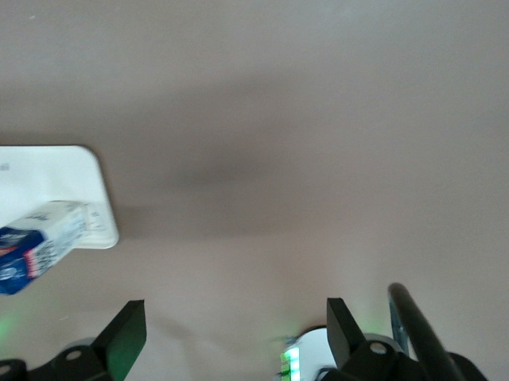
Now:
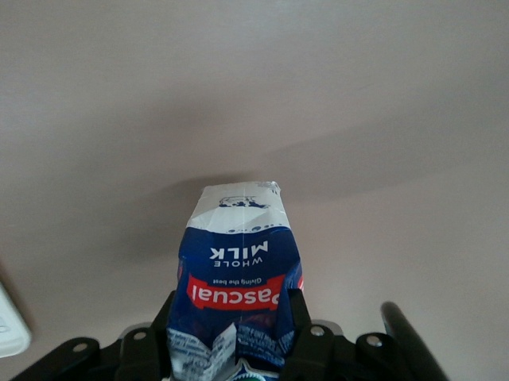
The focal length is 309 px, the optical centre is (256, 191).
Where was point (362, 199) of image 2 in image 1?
[388, 178]
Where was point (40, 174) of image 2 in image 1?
[148, 116]
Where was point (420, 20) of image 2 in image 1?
[465, 34]
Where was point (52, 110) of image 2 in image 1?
[165, 71]
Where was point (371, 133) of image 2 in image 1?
[406, 124]
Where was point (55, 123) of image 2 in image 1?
[165, 81]
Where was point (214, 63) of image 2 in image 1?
[288, 51]
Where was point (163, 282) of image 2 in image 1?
[218, 216]
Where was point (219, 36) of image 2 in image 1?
[295, 31]
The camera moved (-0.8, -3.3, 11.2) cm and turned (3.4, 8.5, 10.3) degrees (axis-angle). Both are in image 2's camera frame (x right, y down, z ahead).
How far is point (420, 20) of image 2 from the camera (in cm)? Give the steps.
In image 1: (465, 34)
Lens distortion: small
Corrected for the turn = (465, 34) rotated by (-3.4, -8.5, -10.3) degrees = (374, 40)
Parallax in x = 374 - 420 = -46 px
Pixels from centre = 374 - 256 = 118 px
Depth = (focal length × move right - pixels from centre × move ahead) / parallax = (309 × (-0.8) - 118 × 11.2) / (-46) = (-247.2 - 1321.6) / (-46) = -1568.8 / (-46) = 34.1 cm
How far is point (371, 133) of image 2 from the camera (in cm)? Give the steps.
In image 1: (406, 124)
Lens distortion: small
Corrected for the turn = (406, 124) rotated by (-3.4, -8.5, -10.3) degrees = (340, 126)
Parallax in x = 340 - 371 = -31 px
Pixels from centre = 340 - 256 = 84 px
Depth = (focal length × move right - pixels from centre × move ahead) / parallax = (309 × (-0.8) - 84 × 11.2) / (-31) = (-247.2 - 940.8) / (-31) = -1188 / (-31) = 38.3 cm
